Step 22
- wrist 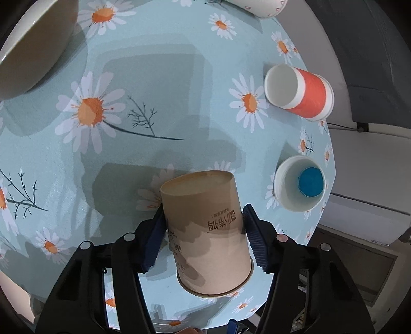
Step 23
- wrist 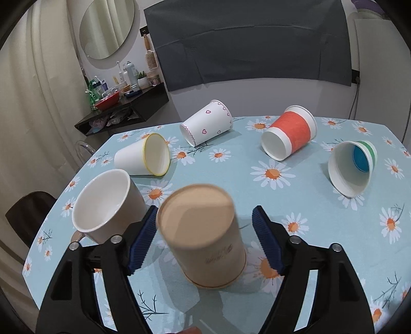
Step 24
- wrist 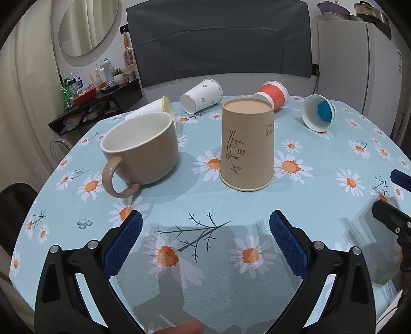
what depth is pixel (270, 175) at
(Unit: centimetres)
17.6cm
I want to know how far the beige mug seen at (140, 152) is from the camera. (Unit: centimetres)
14.9cm
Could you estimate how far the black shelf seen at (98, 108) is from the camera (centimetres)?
73.4cm
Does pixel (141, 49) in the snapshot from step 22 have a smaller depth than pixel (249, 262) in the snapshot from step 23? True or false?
true
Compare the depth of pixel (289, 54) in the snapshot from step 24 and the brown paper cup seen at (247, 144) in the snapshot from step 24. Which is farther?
pixel (289, 54) in the snapshot from step 24
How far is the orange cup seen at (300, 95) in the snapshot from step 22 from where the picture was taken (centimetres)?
13.5cm
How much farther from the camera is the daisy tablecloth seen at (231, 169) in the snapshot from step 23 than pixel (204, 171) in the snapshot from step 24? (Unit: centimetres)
4.0cm
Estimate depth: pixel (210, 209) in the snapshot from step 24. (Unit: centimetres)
16.2cm
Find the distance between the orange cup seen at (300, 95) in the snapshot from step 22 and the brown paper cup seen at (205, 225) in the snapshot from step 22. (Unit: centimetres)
15.8cm
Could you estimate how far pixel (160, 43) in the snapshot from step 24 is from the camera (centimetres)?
69.7cm
